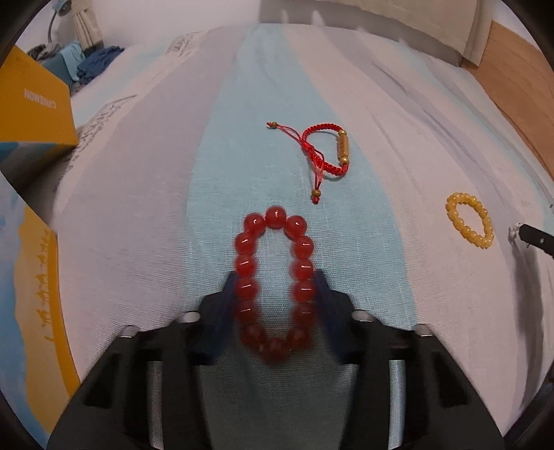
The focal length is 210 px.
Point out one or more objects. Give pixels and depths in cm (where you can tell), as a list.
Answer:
- yellow bead bracelet (468,224)
- yellow box (30,111)
- red cord bracelet (325,152)
- striped bed (145,215): 13.5 cm
- round red bead bracelet (274,282)

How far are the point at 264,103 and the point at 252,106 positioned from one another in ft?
0.055

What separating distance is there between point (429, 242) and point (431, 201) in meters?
0.046

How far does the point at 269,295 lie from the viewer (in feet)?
0.363

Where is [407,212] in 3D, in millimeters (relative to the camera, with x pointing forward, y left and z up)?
(141, -101, 12)

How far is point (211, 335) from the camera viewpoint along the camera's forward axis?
0.068m

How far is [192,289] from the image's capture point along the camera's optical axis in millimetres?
110

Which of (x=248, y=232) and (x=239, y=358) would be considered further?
(x=248, y=232)

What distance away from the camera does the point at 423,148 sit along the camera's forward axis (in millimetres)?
194

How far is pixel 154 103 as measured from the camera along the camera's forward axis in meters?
0.244

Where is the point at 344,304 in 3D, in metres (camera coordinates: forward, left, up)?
(0.085, -0.030, -0.033)

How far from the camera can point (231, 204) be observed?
0.140 meters

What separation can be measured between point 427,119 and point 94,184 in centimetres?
46.0

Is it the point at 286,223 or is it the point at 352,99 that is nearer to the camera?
the point at 286,223

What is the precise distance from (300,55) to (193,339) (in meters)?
0.561

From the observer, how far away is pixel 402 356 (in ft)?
0.193

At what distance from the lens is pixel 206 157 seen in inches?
6.54

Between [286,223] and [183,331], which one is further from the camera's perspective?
[286,223]
